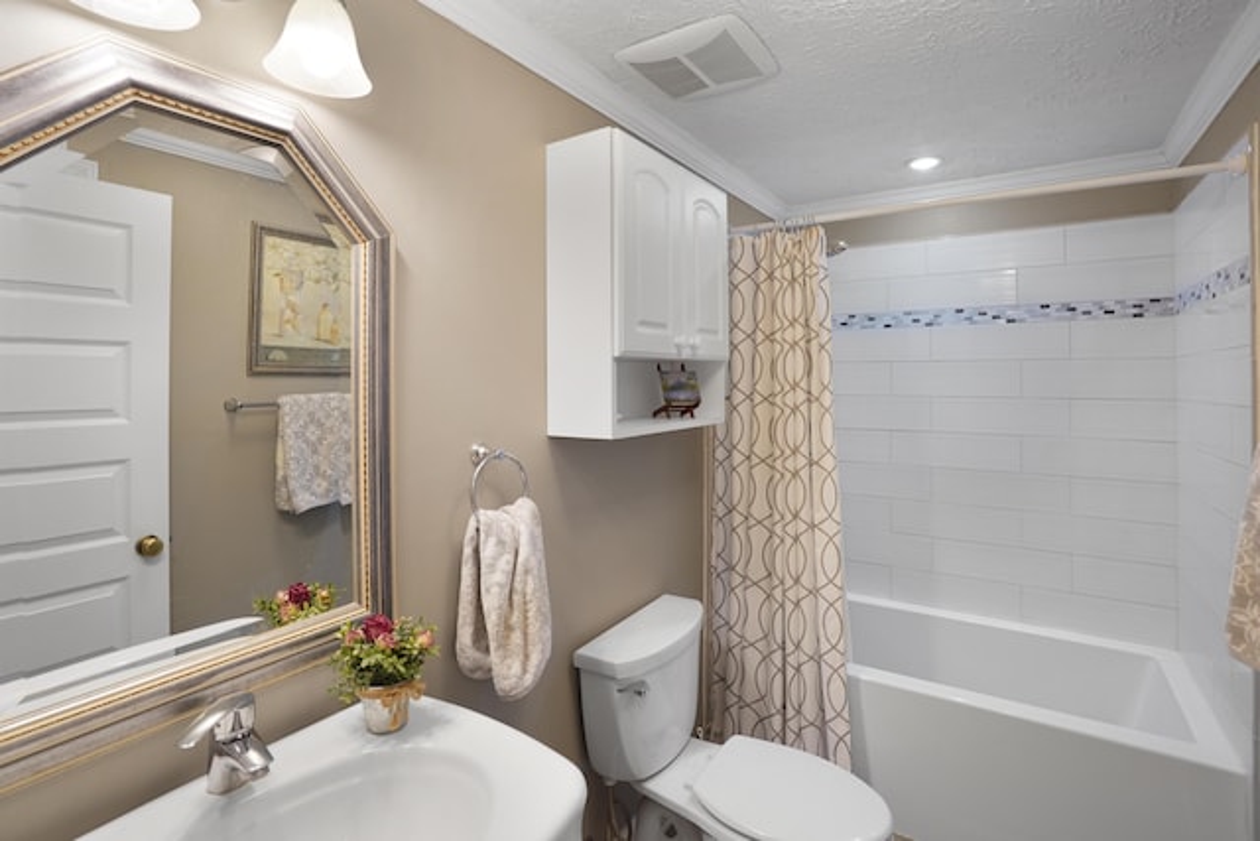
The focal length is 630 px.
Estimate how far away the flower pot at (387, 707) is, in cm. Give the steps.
Opposite edges: (359, 694), (422, 694)
Actual size ≈ 11.0 cm
Apparent size = 422 - 359 = 63 px
Depth = focal length × actual size / apparent size = 630 × 11.0 / 63 = 110.0 cm
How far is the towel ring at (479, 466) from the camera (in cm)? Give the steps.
Opposite edges: (475, 443), (475, 512)
Actual size ≈ 16.2 cm
Apparent size = 512 - 443 = 69 px
Depth = focal length × actual size / apparent size = 630 × 16.2 / 69 = 147.9 cm
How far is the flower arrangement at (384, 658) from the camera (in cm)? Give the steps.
Opposite edges: (333, 655), (434, 655)
Actual size ≈ 17.8 cm
Apparent size = 434 - 333 = 101 px
Depth = focal length × actual size / apparent size = 630 × 17.8 / 101 = 111.0 cm
